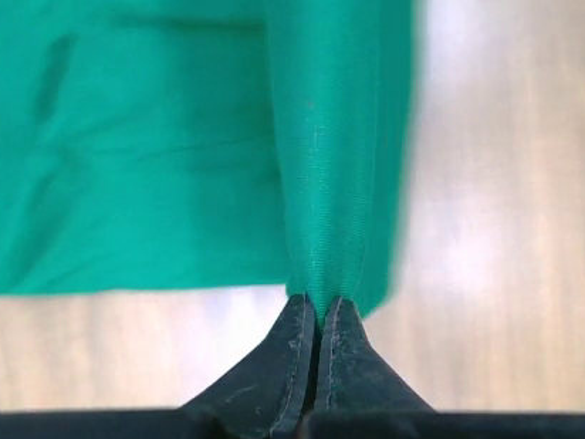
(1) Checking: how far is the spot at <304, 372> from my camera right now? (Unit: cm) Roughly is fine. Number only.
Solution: 9
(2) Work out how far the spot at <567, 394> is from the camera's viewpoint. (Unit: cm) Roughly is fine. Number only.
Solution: 33
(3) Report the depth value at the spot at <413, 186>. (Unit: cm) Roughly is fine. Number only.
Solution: 32
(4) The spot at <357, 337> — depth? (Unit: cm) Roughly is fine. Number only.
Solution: 11
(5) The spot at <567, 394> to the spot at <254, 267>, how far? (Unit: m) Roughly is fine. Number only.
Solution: 0.21
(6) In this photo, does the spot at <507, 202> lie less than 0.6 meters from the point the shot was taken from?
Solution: Yes.
